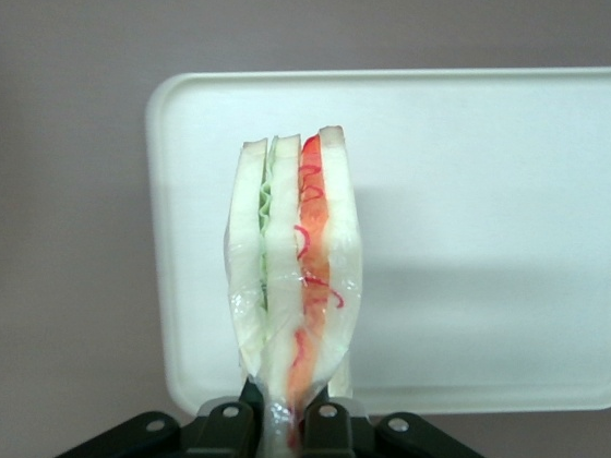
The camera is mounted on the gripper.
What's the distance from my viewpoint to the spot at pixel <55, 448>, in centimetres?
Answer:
About 36.1 centimetres.
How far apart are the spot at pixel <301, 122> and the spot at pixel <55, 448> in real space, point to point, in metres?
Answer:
About 0.342 metres.
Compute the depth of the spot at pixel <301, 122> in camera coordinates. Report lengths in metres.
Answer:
About 0.320 metres.
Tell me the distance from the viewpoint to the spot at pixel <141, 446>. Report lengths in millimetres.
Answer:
About 100 millimetres.
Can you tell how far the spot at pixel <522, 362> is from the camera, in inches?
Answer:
About 13.1 inches.
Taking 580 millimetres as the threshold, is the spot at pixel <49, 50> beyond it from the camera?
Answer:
No.
